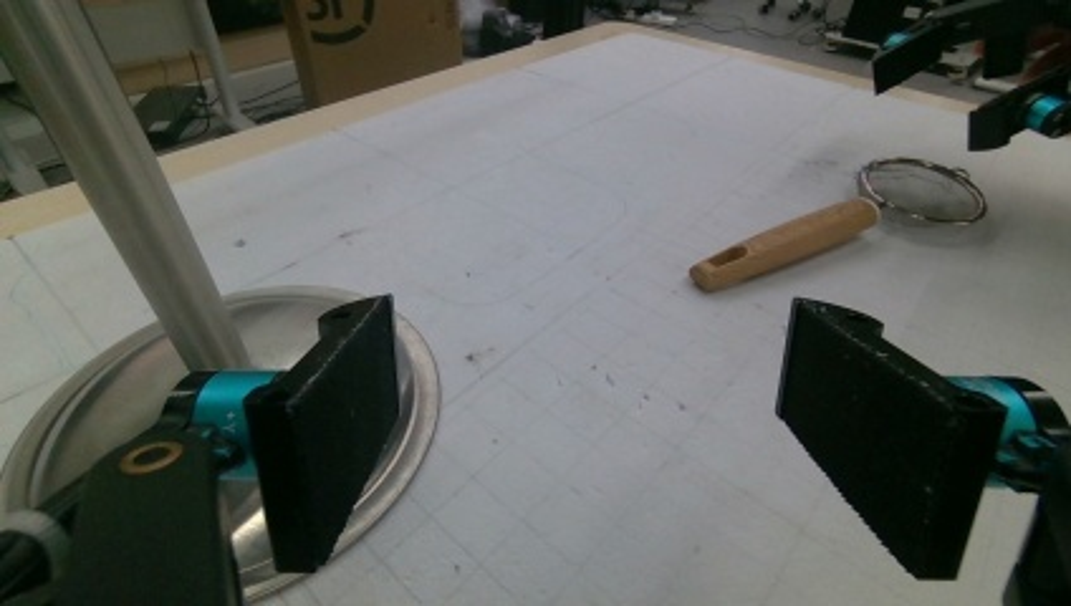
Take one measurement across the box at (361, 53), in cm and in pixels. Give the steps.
Real size ≈ 52.5 cm
Endpoints: (294, 53), (460, 53)
Size in the image = 460 - 294 = 166 px
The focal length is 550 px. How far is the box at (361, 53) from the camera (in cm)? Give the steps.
Distance from the camera = focal length · real size / size in the image = 550 · 52.5 / 166 = 173.9 cm
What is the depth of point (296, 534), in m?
0.070
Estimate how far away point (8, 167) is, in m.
1.570
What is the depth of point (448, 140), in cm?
40.3
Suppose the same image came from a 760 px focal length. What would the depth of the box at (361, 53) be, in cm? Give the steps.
Distance from the camera = focal length · real size / size in the image = 760 · 52.5 / 166 = 240.4 cm
